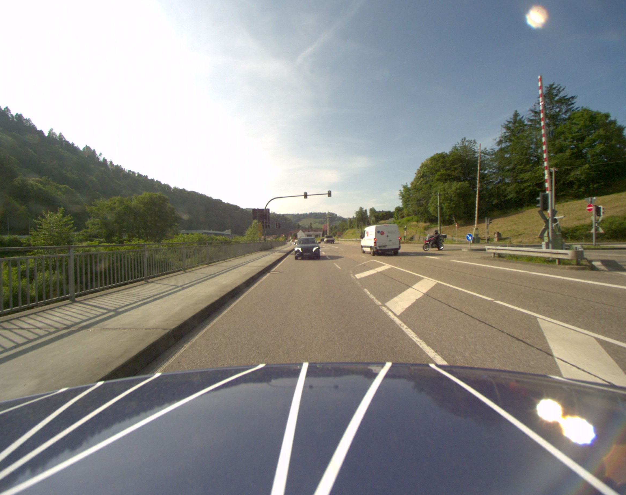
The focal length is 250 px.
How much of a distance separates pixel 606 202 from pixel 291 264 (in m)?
42.6

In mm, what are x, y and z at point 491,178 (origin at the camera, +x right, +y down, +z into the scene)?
(35267, -13803, 49622)

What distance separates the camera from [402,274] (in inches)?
379

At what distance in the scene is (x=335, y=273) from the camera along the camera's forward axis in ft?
34.5

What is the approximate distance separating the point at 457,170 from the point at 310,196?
125 ft

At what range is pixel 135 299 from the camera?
6.04m

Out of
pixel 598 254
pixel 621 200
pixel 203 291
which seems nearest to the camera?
pixel 203 291

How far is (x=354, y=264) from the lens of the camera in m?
13.7

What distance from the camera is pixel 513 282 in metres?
7.67

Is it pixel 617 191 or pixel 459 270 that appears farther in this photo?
pixel 617 191

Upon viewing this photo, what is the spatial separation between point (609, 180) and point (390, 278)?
55671 mm

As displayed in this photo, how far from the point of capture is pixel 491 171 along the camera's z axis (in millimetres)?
49215

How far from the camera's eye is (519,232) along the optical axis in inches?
1329

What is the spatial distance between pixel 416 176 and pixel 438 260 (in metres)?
55.1

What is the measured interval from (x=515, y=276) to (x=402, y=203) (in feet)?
206

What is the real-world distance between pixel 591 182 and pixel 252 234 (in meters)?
53.5

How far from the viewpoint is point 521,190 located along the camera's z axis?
46.0m

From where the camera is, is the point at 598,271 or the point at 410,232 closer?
the point at 598,271

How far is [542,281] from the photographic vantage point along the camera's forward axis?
766 centimetres

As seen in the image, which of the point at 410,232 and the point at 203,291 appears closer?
the point at 203,291

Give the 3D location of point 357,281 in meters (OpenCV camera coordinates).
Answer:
(1.53, 1.16, 8.70)

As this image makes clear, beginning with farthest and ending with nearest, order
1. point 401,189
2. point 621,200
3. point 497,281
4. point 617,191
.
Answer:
1. point 401,189
2. point 617,191
3. point 621,200
4. point 497,281

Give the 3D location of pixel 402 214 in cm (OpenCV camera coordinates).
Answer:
(2858, -1084, 8003)
